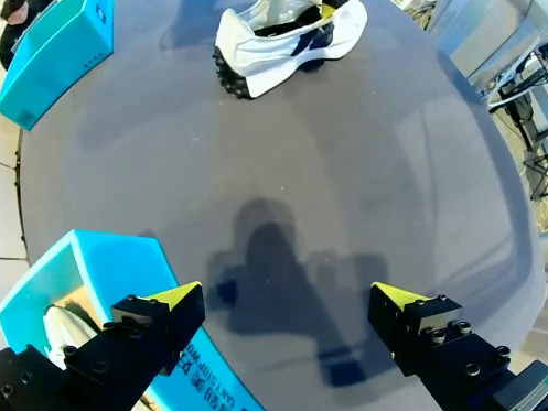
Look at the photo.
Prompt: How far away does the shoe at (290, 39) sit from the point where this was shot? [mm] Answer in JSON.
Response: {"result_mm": 229}

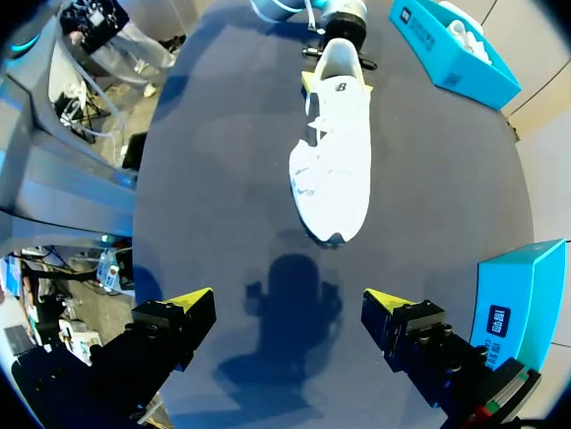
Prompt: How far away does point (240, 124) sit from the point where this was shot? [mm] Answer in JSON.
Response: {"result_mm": 325}

